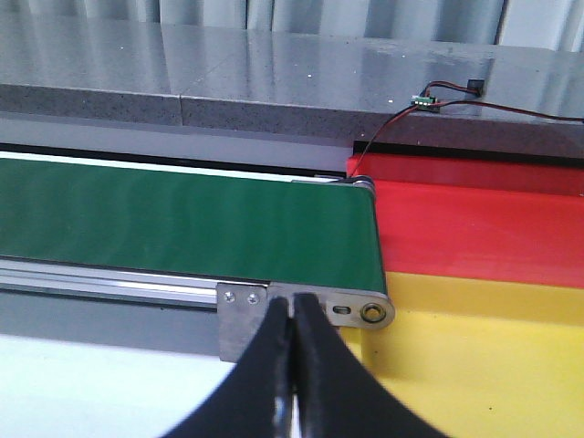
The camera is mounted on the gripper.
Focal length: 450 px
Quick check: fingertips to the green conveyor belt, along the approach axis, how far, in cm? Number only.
21.8
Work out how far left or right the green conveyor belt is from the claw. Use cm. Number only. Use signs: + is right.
0.9
